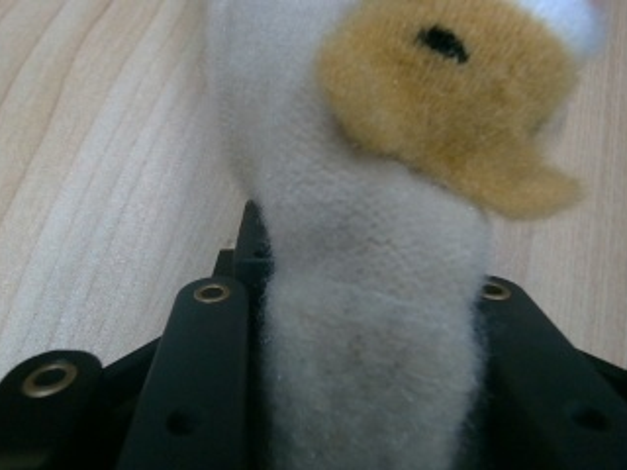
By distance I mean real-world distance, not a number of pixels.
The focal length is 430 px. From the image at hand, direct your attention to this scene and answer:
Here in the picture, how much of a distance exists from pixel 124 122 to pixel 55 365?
3.24 inches

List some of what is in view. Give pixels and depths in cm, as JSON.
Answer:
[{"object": "plush toy", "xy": [375, 324], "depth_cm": 6.4}]

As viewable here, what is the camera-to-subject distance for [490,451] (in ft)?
0.216

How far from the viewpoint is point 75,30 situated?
0.134 meters

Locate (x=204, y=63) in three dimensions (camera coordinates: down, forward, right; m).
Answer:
(-0.055, 0.134, -0.035)

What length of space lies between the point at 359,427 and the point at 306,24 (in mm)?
65

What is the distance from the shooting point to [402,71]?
62mm

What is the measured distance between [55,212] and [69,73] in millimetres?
47

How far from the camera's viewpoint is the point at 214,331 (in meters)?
0.068

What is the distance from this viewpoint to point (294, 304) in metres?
0.070

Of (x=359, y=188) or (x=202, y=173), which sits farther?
(x=202, y=173)

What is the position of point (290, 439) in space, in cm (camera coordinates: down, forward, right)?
(3.2, 6.6, -0.4)

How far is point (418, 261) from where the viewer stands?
0.213 feet

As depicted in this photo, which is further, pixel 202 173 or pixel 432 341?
pixel 202 173

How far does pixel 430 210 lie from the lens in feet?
0.214

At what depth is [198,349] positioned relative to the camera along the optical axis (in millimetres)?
64

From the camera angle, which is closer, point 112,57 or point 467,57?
point 467,57
